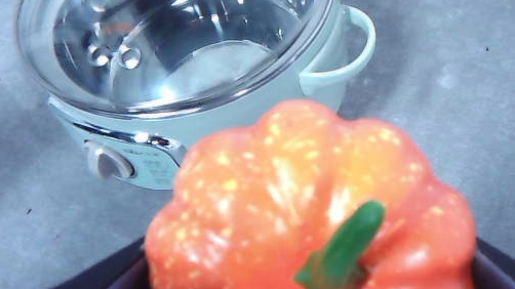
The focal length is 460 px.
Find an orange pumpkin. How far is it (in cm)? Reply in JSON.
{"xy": [313, 264], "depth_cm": 8.3}
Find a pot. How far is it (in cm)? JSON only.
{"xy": [232, 101], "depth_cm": 30.0}
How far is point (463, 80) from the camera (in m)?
0.454
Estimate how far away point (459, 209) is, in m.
0.098
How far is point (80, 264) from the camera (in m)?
0.395
